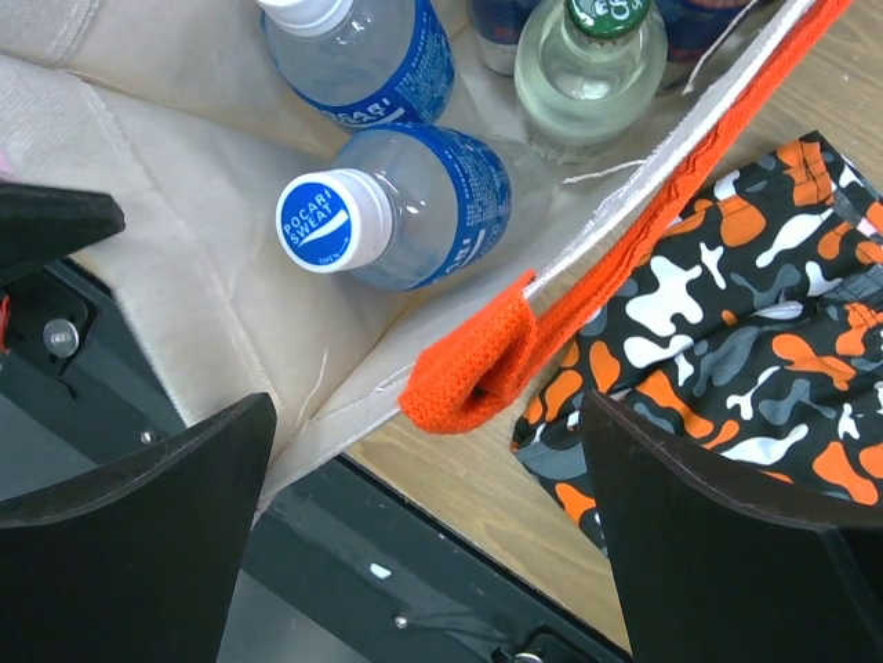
1. how far to the bottle at (415,200) from the fingertips
a. 4.1 centimeters
b. 7.6 centimeters
b
2. State the lateral offset of the canvas bag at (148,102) with respect to the gripper tips.
a. right: 8.6 centimeters
b. left: 8.6 centimeters
b
3. How far does the hand have to reach forward to get level with the canvas bag?
a. 8.3 centimeters
b. 21.9 centimeters
c. 35.6 centimeters
d. 13.5 centimeters
a
